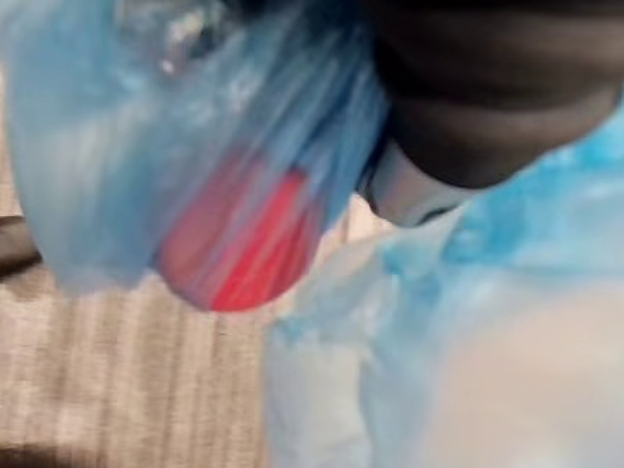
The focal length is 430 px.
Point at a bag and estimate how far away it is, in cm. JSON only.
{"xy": [196, 106], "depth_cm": 7.1}
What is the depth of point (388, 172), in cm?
7.9
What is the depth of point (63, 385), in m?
0.504
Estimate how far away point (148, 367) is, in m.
0.537
